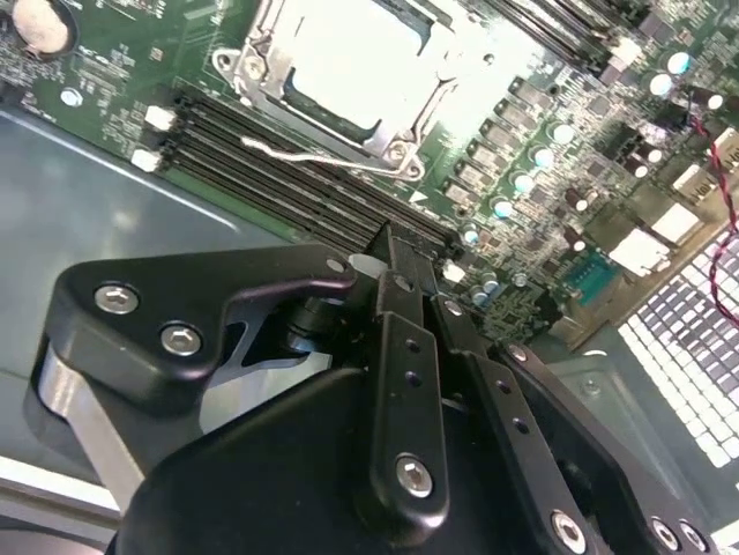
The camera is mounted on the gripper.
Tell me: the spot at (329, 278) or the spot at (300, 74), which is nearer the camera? spot at (329, 278)
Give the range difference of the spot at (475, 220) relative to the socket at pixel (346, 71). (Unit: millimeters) 44
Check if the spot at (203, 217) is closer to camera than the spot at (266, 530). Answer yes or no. no
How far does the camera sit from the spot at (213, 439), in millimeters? 64
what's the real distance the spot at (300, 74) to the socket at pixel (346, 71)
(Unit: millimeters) 19
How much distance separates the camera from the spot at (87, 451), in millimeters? 71
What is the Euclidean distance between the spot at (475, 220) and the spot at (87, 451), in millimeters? 195
